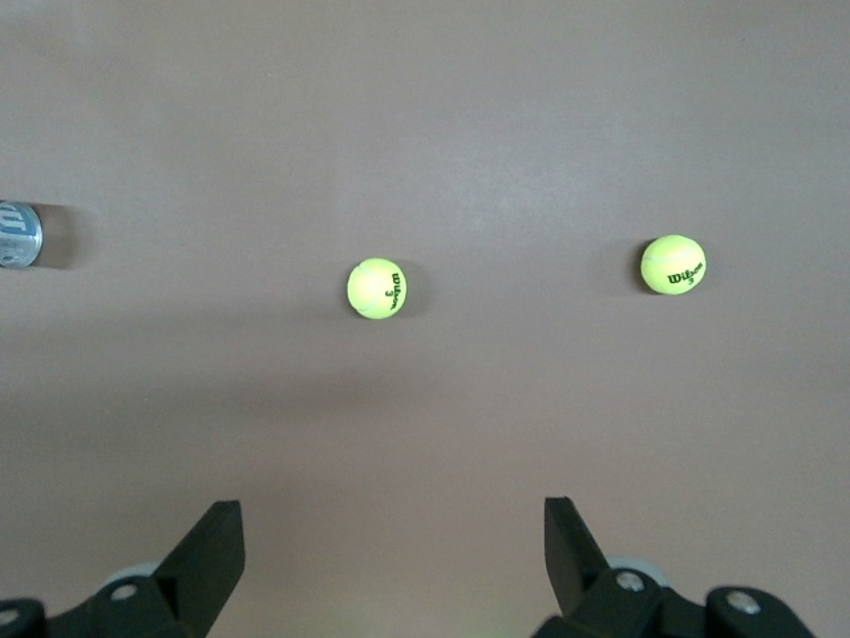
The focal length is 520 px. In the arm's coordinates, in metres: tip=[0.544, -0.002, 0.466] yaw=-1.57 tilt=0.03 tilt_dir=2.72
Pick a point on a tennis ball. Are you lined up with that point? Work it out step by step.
Tennis ball: at (376, 282)
Spot straight below the gripper: (420, 315)
Gap right in the picture ≈ -0.045 m
Gap up in the picture ≈ 0.046 m
Picture right, in the arm's axes = (cos(yaw), sin(yaw)) = (cos(-1.57), sin(-1.57)) = (0.001, -1.000)
Picture up, in the arm's axes = (-sin(yaw), cos(yaw)) = (1.000, 0.001)
Move = gap right × picture right + gap up × picture up = -0.045 × (0.001, -1.000) + 0.046 × (1.000, 0.001) = (0.046, 0.045) m
New position = tip + move = (0.544, -0.002) + (0.046, 0.045) = (0.590, 0.043) m
Length of the move = √(0.046² + 0.045²) = 0.064 m
Lined up (within 0.02 m)? 0.064 ≥ 0.02, so no
